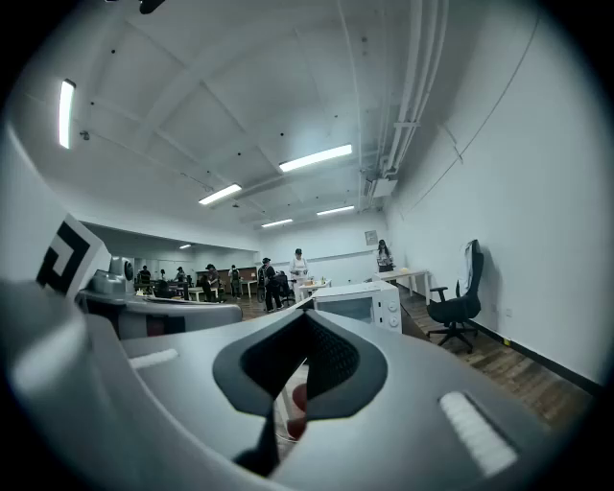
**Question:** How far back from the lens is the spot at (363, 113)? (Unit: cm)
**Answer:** 200.4 cm

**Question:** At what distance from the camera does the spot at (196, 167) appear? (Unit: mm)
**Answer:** 2742 mm

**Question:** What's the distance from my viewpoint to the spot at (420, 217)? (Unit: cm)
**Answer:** 258.3 cm

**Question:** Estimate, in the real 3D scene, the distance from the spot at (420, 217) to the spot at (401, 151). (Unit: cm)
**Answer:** 143.1 cm

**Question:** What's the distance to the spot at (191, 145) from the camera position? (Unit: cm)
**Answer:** 215.4 cm

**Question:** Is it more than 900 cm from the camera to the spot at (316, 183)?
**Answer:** no

